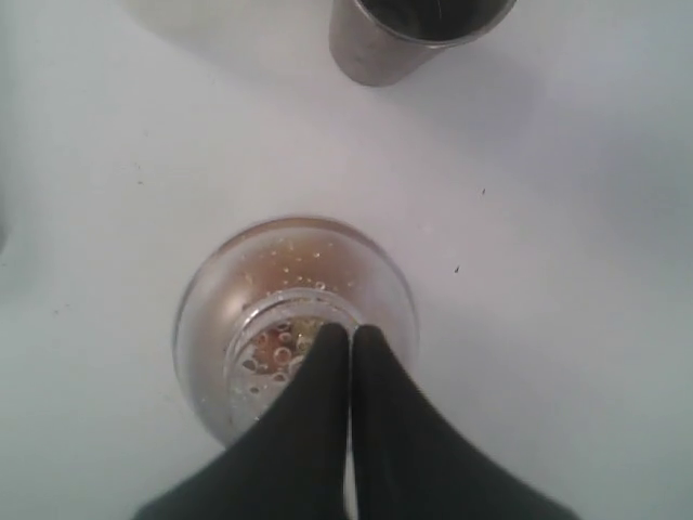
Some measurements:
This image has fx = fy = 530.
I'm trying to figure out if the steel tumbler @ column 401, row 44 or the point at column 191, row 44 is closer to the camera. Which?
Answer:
the steel tumbler @ column 401, row 44
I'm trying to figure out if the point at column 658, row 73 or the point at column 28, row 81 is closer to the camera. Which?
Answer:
the point at column 28, row 81
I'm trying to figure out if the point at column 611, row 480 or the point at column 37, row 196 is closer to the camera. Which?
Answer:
the point at column 37, row 196
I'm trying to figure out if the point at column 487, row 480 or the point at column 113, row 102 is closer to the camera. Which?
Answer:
the point at column 487, row 480
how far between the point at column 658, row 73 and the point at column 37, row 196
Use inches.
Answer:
16.8 inches
